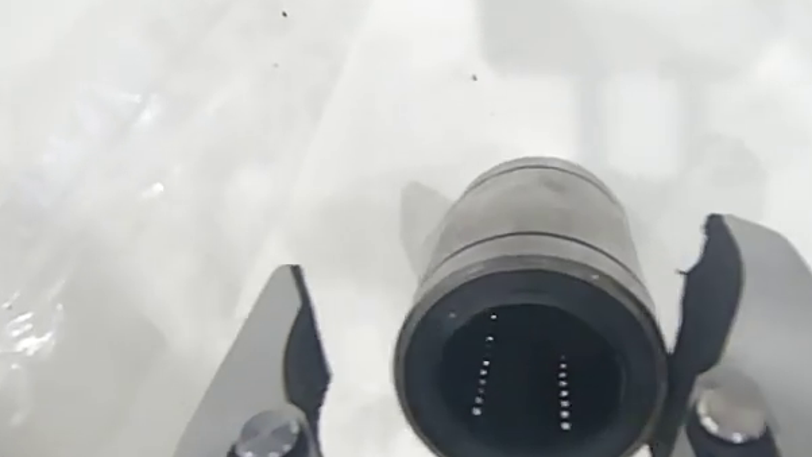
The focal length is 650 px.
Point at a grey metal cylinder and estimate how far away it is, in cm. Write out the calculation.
Position in the image: (530, 353)
Endpoints: (392, 368), (647, 292)
Size in pixels = √((647 − 392)² + (368 − 292)²) = 266 px
Physical size ≈ 4.7 cm
Distance from the camera = focal length × physical size ÷ size in pixels = 650 × 4.7 ÷ 266 = 11.5 cm
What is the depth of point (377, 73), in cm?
16.8
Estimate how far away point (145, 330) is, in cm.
20.9
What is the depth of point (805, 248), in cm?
17.3
